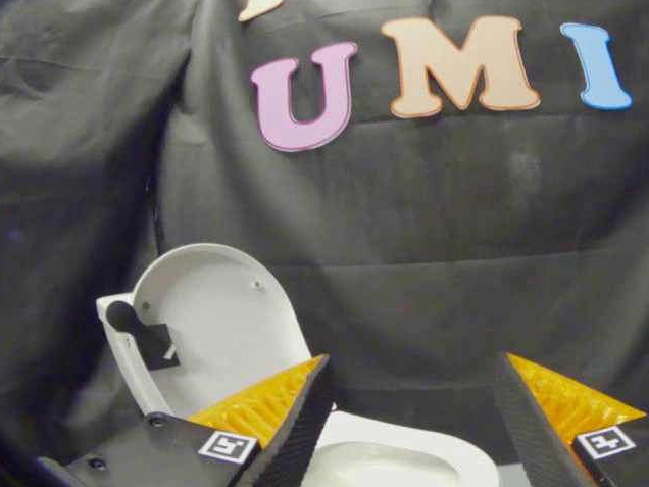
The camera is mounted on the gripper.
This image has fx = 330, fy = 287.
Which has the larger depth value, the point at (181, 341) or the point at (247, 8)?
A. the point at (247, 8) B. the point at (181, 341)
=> A
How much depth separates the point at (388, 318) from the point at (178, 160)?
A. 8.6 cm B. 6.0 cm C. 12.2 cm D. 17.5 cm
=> D
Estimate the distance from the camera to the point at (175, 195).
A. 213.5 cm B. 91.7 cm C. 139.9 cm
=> B
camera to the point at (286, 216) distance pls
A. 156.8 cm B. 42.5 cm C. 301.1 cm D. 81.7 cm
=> D
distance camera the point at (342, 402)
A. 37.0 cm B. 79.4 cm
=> B
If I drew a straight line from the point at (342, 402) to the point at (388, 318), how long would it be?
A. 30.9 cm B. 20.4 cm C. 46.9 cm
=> A
